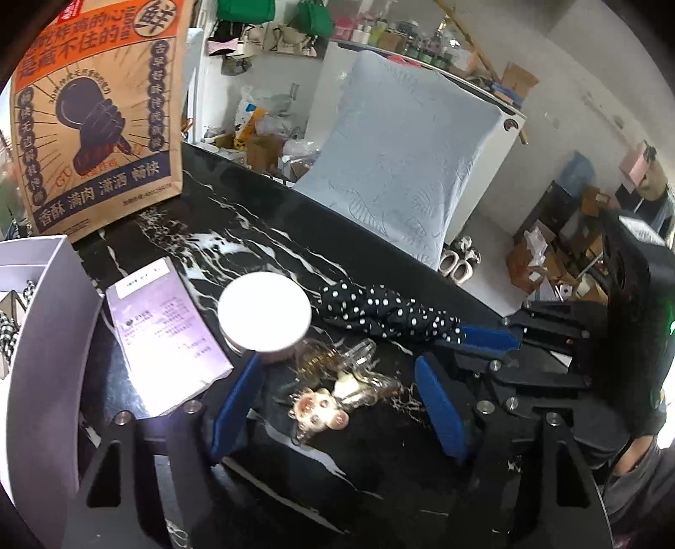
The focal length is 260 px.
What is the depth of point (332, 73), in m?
1.132
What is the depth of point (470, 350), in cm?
13.8
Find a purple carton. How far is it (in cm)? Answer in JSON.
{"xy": [174, 357], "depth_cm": 10.7}
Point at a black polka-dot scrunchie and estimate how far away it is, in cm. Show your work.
Pixel: (376, 311)
Opposite edges: (390, 339), (395, 292)
Size in the image = √((395 - 390)² + (339 - 292)²) = 47 px
True size ≈ 3.0 cm
Distance from the camera = focal length × true size / size in the image = 260 × 3.0 / 47 = 16.6 cm
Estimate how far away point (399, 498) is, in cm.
10.1
